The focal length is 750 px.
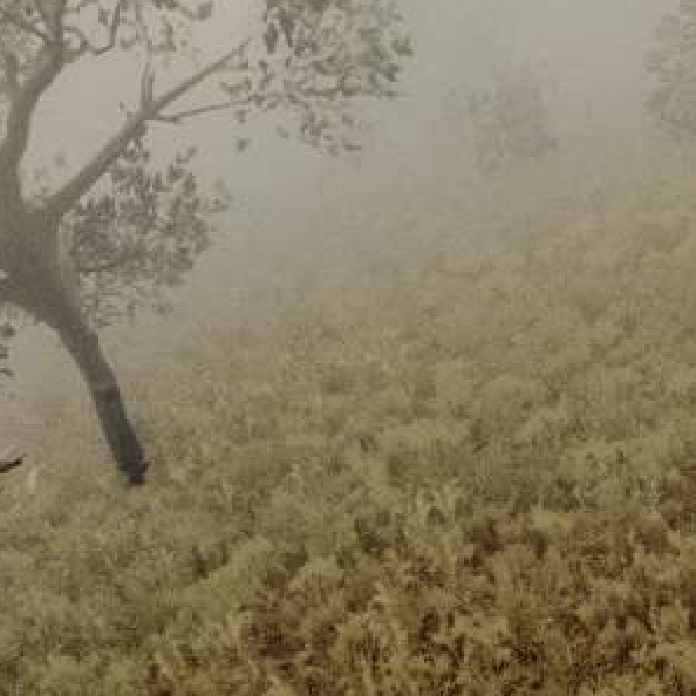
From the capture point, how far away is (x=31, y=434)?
14.1 m

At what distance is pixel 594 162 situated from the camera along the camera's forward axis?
21221 mm

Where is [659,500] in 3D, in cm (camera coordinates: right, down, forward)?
(258, 129, 613)

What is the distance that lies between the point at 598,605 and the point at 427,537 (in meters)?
1.42

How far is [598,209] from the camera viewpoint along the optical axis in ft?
52.8

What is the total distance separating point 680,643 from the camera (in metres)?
4.11

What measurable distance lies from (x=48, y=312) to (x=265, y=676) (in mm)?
6579

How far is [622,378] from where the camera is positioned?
8.03 meters

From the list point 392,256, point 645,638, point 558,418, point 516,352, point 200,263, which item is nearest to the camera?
point 645,638

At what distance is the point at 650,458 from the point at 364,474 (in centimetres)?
302

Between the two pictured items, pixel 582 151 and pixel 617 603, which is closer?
pixel 617 603

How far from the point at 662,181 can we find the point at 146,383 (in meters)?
12.4

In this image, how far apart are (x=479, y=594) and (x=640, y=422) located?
2.80 m

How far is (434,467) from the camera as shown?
772 centimetres

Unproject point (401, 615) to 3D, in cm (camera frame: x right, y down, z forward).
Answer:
(41, 205, 549)

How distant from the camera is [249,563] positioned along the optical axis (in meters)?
7.16

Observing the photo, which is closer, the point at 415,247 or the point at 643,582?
the point at 643,582

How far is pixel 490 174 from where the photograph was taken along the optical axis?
25.4 m

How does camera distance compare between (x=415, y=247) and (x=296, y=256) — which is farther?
(x=296, y=256)

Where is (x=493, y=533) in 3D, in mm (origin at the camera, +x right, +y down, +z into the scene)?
(1333, 1726, 6731)

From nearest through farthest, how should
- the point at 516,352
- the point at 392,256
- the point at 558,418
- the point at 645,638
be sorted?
the point at 645,638
the point at 558,418
the point at 516,352
the point at 392,256

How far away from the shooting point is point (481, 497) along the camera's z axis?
6.53 metres

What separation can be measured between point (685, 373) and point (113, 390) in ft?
22.7
